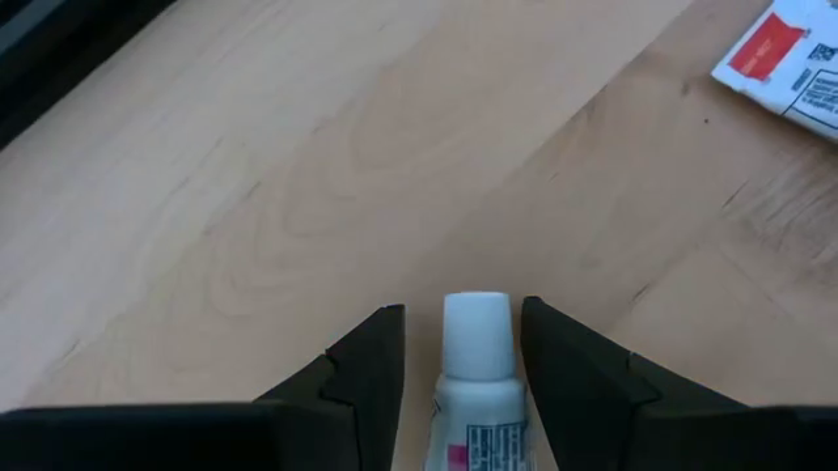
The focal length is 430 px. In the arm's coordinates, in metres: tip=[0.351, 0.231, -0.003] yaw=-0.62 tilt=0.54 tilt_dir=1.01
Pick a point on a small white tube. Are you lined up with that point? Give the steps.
Small white tube: pixel (478, 424)
Where the gripper would land: (461, 314)
Gap right in the image ~ 0.002 m
Gap up in the image ~ -0.023 m
Image right, in the arm's axes = (cos(yaw), sin(yaw)) = (cos(-0.62), sin(-0.62)) = (0.814, -0.581)
Image up, in the arm's axes = (-sin(yaw), cos(yaw)) = (0.581, 0.814)
Move = gap right * image right + gap up * image up = 0.002 * (0.814, -0.581) + (-0.023) * (0.581, 0.814) = (-0.012, -0.020) m
New position = tip + move = (0.351, 0.231) + (-0.012, -0.020) = (0.339, 0.211) m
Length of the move = sqrt((-0.012)**2 + (-0.020)**2) = 0.023 m
Lined up (within 0.02 m)? 0.023 >= 0.02, so no
